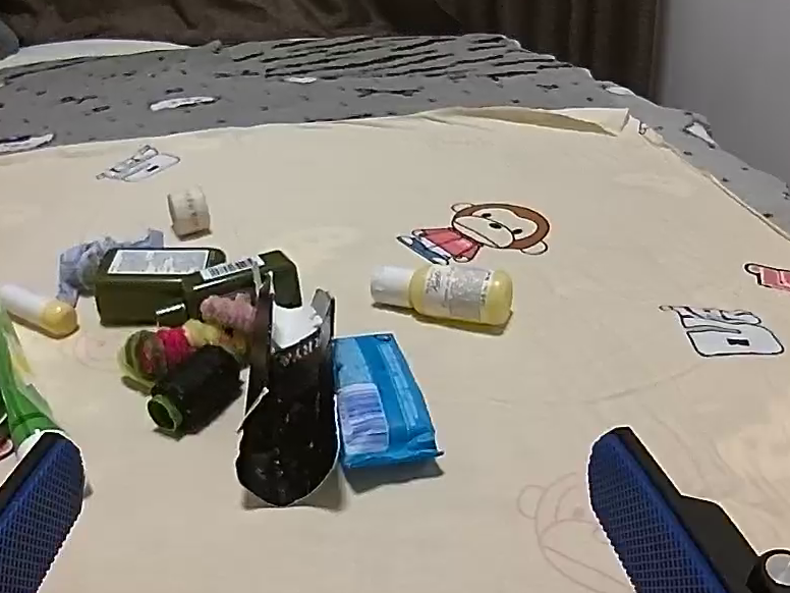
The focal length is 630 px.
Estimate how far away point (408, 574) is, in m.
0.21
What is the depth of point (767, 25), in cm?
122.0
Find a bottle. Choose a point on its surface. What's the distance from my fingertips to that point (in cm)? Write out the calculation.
Where the fingertips would meet: pixel (335, 436), depth ≈ 12.9 cm
Bottle: pixel (453, 291), depth ≈ 34.3 cm
Forward = object depth - fingertip depth = 34.3 - 12.9 = 21.4 cm
Right of the fingertips ≈ 6.7 cm
Down from the fingertips ≈ -2.1 cm
Straight-line distance = sqrt(forward^2 + right^2 + down^2) = sqrt(21.4^2 + 6.7^2 + (-2.1)^2) = 22.5 cm
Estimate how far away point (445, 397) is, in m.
0.30
